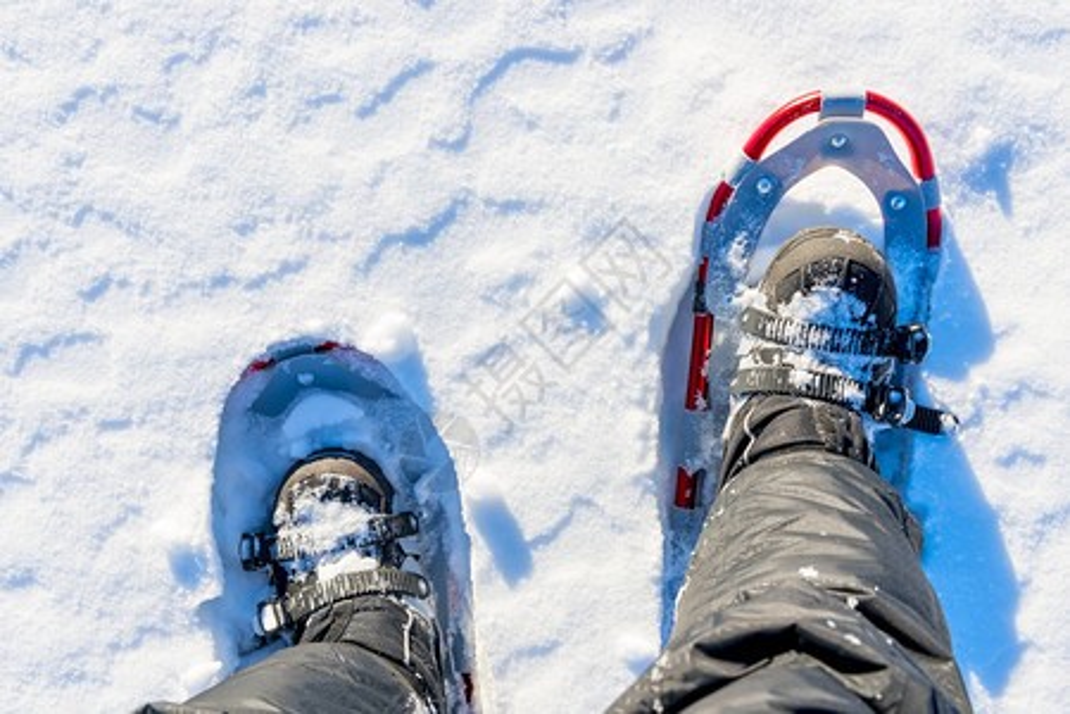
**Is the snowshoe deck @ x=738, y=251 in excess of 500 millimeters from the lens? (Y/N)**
Y

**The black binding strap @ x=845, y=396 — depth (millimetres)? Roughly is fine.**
1065 millimeters

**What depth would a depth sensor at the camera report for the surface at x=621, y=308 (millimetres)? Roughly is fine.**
1115 millimeters

